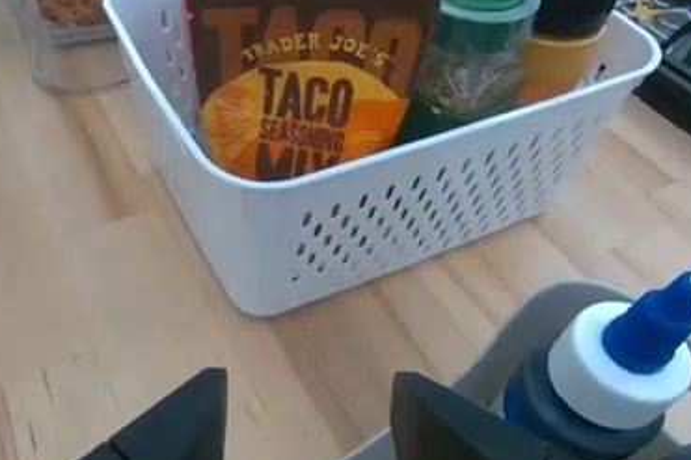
Q1. How far left or right should I steer the arm to line up with the small blue-capped bottle located at (x=595, y=386) in m? Round it. Just the number. Use signs: + is left.
A1. -0.06

Q2. How far forward until the jaws are level with the white slotted basket located at (x=300, y=237) in m? Round it. Just the number.
A2. 0.11

Q3. Is the small blue-capped bottle located at (x=595, y=386) still farther away than 0.014 m along the line the tool tip is pointing? Reply YES or NO.
A3. YES.

